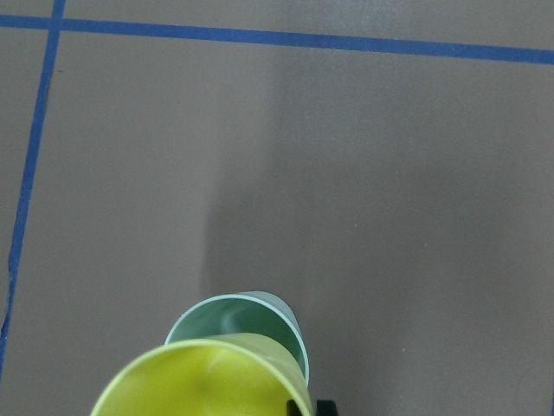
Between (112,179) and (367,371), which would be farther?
(112,179)

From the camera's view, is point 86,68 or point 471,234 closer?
point 471,234

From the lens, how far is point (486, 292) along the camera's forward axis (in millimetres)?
272

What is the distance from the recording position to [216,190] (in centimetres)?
29.7

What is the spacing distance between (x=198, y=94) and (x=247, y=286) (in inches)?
5.87

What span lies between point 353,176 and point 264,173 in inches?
2.55

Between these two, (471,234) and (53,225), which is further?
(53,225)

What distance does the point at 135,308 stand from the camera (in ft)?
0.977

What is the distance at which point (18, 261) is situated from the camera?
12.22 inches

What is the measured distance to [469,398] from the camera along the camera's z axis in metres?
0.269

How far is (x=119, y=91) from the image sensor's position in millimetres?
311

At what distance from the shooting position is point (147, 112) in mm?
307

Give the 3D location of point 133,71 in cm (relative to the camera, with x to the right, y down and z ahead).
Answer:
(-11.2, -10.5, 31.1)

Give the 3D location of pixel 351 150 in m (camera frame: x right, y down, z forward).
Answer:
(0.053, -0.041, 0.288)

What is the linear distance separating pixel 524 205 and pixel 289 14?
21.7cm

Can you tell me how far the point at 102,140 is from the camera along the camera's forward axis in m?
0.310

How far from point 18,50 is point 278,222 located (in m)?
0.254

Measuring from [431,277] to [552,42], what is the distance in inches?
7.29

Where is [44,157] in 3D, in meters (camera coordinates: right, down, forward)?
(-0.183, -0.039, 0.314)

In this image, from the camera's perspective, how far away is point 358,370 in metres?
0.278
